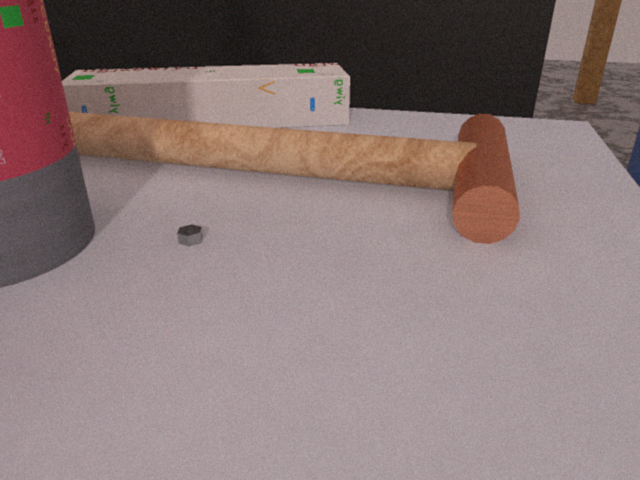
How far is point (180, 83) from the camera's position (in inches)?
13.60

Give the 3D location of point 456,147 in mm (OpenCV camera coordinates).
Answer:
(67, -45, 259)

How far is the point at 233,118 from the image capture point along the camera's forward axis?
0.361 metres

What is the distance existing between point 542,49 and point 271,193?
50.3 cm

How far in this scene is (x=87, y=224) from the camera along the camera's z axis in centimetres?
22.3

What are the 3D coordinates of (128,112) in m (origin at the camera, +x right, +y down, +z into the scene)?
(-0.127, -0.085, 0.349)

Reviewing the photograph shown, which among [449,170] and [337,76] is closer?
[449,170]

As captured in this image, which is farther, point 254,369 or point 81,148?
point 81,148

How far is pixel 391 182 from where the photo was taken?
10.67 inches

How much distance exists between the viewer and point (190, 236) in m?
0.220

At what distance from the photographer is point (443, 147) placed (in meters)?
0.260

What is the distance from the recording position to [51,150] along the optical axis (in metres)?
0.195

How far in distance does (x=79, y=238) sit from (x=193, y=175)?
8.9 centimetres

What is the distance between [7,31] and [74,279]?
8.8 centimetres

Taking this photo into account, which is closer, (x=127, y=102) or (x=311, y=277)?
(x=311, y=277)

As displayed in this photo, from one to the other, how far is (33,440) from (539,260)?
18.5 cm

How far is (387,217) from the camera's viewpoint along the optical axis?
24.6 centimetres
